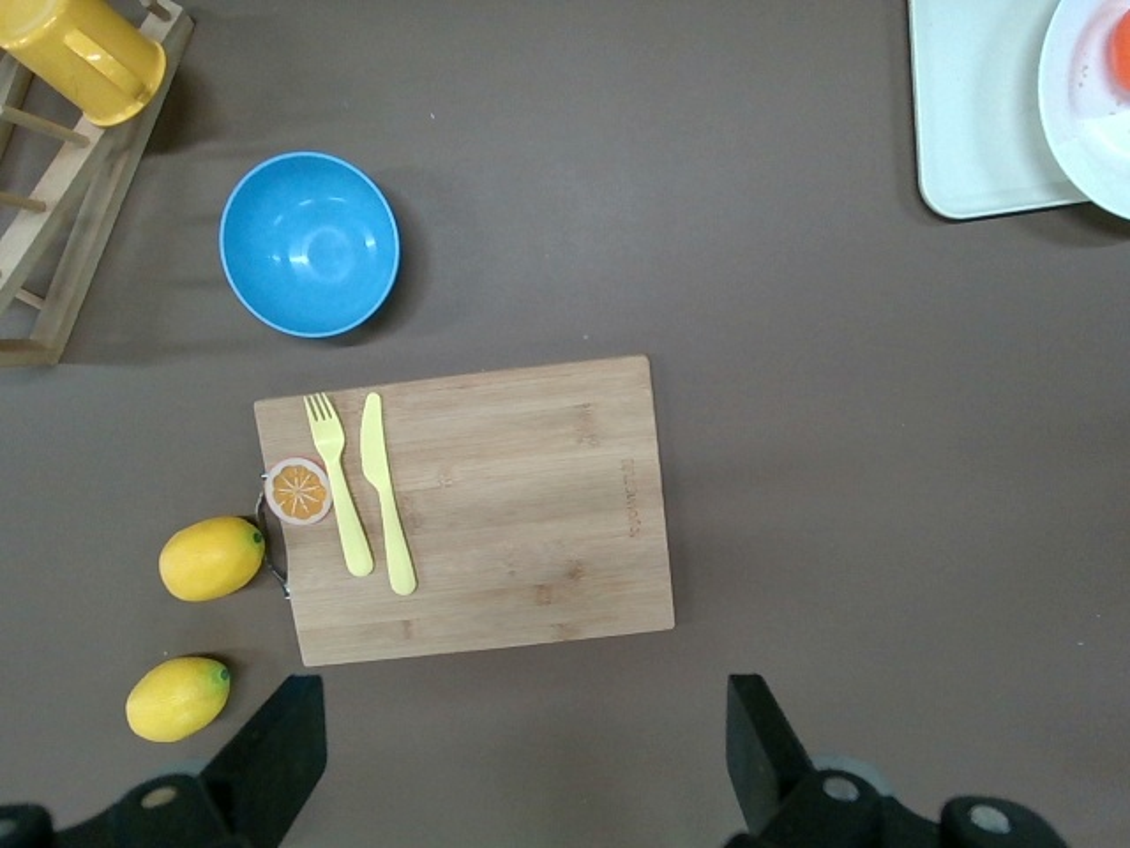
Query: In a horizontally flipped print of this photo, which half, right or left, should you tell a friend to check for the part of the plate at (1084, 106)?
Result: Left.
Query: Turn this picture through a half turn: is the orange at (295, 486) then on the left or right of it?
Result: Right.
